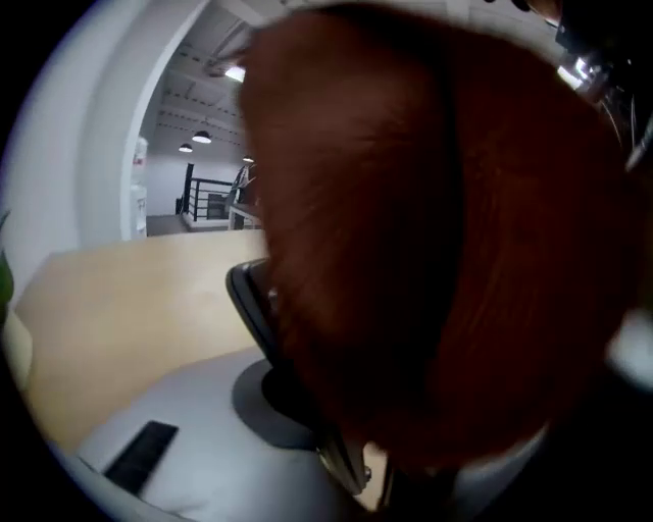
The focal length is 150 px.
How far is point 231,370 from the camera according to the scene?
0.17m

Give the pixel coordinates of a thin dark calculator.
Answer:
(252, 302)

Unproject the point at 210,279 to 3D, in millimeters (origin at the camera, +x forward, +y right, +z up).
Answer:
(340, -339, -63)

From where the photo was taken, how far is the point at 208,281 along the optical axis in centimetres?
33.0

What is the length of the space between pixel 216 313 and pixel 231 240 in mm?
458

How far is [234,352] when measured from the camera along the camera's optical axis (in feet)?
0.67

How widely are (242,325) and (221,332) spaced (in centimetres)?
4.2

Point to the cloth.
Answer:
(439, 235)

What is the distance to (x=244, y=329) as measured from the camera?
25.4 cm

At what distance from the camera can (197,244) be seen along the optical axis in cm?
47.3

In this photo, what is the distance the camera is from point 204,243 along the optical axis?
0.50 metres

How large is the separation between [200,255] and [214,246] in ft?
0.32

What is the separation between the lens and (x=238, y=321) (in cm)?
26.5

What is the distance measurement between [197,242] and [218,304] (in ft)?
1.29

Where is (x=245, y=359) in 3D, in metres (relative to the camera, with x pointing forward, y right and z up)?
(0.202, -0.152, -0.170)

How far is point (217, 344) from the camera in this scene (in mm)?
205
